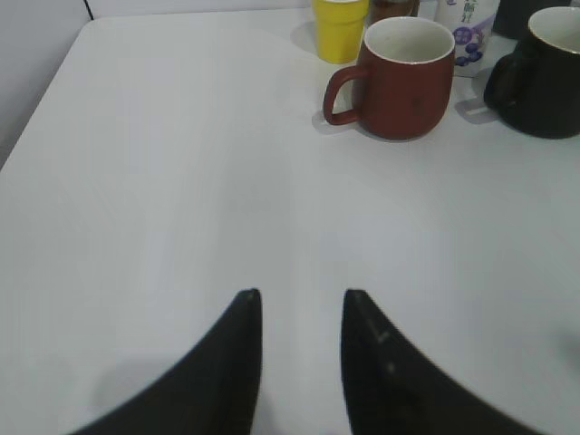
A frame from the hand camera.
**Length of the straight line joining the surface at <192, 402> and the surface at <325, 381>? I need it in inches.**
~8.9 in

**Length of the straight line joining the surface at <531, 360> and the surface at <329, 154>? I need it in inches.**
~8.9 in

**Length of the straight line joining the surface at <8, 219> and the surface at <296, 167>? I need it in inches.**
~9.7 in

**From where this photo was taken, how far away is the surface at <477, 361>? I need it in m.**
~0.281 m

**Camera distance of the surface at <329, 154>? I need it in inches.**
~16.2 in

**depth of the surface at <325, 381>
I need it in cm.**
~27.6 cm

